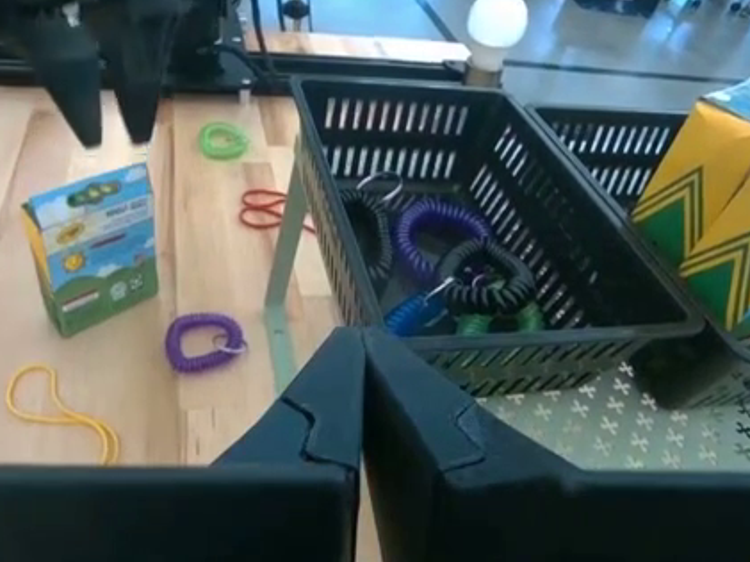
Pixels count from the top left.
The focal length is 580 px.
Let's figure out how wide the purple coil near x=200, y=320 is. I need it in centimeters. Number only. 5.1
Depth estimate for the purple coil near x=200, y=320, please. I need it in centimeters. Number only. 40.7
